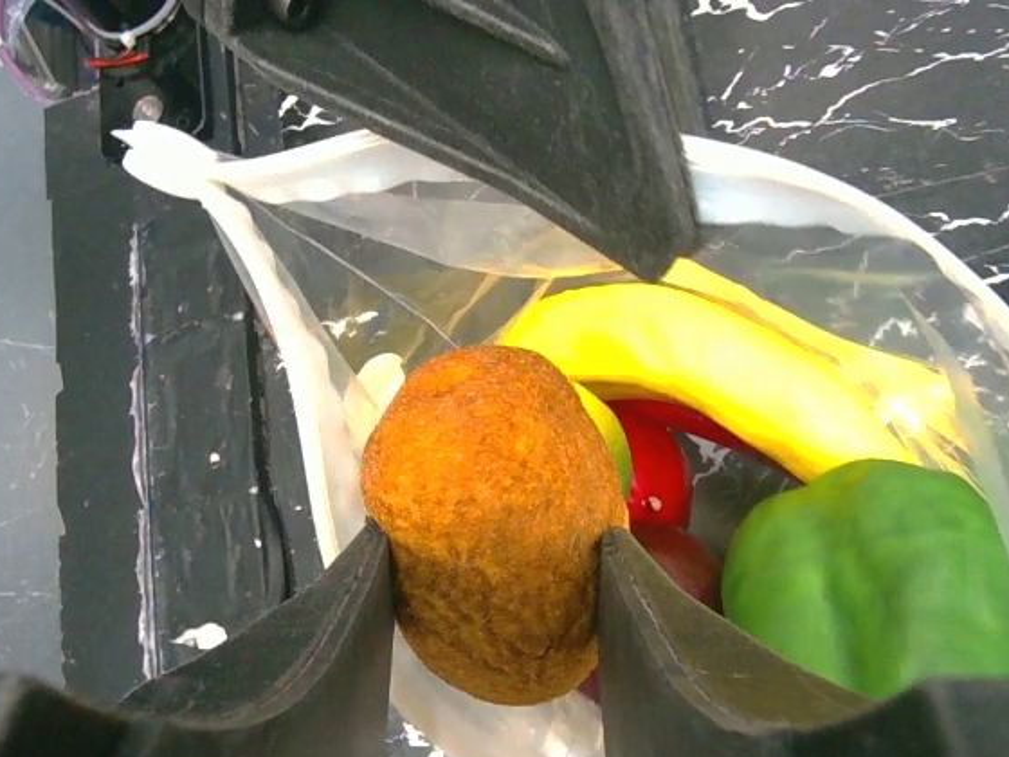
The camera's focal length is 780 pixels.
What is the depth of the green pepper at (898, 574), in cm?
18.0
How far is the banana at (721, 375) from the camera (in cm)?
23.7
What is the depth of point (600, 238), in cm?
12.6
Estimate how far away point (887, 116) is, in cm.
35.6
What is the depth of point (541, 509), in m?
0.130
